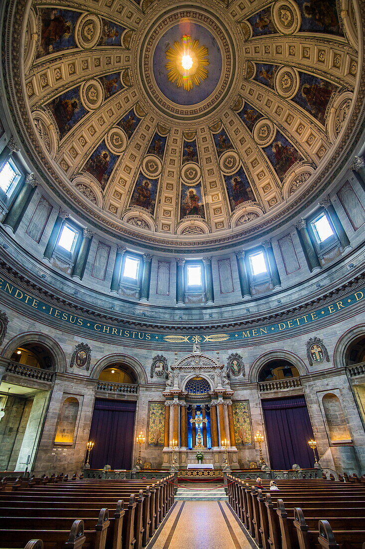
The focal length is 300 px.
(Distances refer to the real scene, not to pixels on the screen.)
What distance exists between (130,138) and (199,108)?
8.36m

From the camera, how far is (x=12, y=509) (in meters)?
5.11

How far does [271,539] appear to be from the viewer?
237 inches

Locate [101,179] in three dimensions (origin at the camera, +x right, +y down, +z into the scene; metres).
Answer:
(-8.21, -9.58, 30.23)

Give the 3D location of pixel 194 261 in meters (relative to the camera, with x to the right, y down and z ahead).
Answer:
(1.28, -1.33, 31.19)

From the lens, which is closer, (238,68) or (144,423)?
(144,423)

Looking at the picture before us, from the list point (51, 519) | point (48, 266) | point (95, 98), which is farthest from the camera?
point (95, 98)

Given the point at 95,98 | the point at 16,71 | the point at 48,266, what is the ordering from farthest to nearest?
the point at 95,98, the point at 48,266, the point at 16,71

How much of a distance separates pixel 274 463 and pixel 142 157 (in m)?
30.6

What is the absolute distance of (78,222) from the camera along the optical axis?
2636 cm

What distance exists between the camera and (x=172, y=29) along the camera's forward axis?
28.7 metres

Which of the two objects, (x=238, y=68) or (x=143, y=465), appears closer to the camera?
(x=143, y=465)

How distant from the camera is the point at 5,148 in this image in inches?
748

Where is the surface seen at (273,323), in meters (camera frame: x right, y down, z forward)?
(7.37, 3.94, 24.16)

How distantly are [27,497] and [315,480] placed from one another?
45.5ft

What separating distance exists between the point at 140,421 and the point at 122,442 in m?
1.88

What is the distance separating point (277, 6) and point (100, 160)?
20143 millimetres

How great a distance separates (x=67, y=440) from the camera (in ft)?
62.7

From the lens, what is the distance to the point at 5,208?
19312 mm

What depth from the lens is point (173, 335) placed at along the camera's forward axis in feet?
85.4

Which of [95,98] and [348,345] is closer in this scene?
[348,345]

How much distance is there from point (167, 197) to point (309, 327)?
20.5 meters

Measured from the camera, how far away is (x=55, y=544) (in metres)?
4.07
